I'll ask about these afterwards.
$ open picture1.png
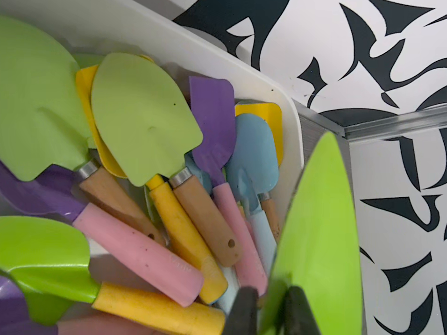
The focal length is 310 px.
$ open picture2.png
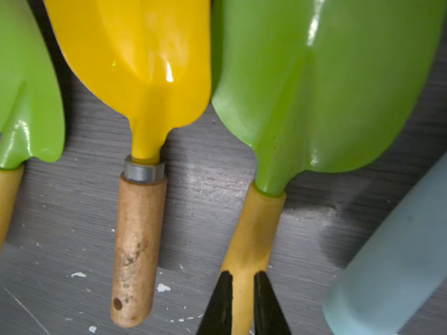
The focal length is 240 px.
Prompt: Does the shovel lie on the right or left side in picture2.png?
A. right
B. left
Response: B

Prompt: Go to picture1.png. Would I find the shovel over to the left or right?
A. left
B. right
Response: A

